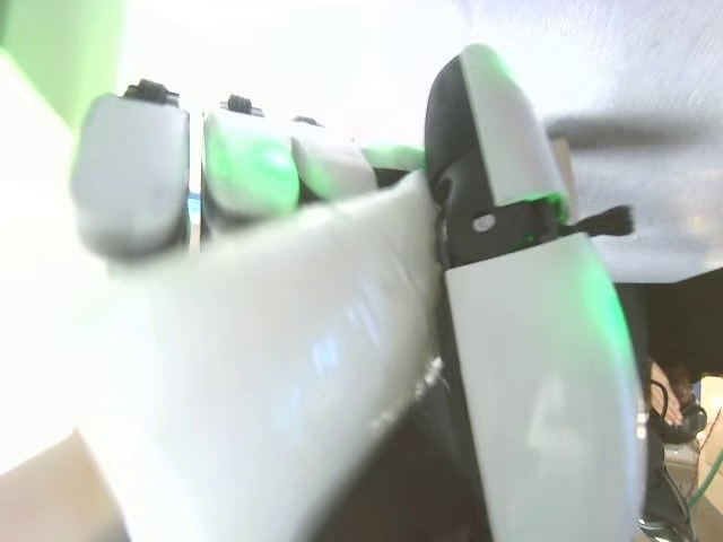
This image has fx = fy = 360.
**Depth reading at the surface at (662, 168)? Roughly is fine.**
192 mm

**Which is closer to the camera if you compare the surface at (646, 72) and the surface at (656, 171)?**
the surface at (646, 72)

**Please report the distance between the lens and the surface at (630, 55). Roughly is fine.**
115 mm

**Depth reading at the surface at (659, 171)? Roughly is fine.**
194 mm

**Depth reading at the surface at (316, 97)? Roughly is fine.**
143 mm

